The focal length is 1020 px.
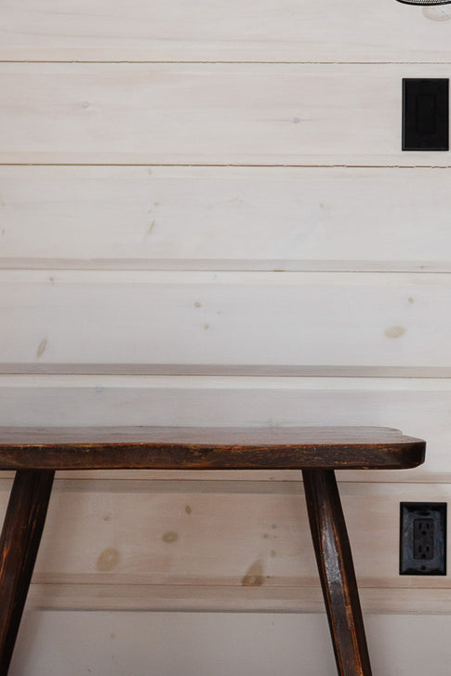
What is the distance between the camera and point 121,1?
1.78 meters

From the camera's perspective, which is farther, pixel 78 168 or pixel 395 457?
pixel 78 168

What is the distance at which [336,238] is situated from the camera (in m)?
1.78

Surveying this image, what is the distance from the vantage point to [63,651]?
68.9 inches

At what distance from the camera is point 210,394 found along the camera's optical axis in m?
1.77

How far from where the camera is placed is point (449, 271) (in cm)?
180

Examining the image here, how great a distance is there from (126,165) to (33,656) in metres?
0.87

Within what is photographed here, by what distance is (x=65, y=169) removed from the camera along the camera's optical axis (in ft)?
5.81

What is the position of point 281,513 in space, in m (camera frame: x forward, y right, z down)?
(1.78, 0.10, 0.31)

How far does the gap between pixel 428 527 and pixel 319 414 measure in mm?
273

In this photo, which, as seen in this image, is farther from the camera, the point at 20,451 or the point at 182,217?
the point at 182,217

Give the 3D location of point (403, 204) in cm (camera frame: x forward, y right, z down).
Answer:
(179, 31, -23)

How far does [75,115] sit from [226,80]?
0.27m

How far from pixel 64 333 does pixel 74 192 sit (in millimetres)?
245

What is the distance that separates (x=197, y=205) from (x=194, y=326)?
0.21 metres

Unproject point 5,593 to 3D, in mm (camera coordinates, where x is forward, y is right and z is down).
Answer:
(1439, -315, 365)

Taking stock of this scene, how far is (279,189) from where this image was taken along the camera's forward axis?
1782mm

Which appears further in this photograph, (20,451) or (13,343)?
(13,343)

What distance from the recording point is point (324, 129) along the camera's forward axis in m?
1.79

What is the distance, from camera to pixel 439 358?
1.79 m

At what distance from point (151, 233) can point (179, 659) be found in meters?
0.74
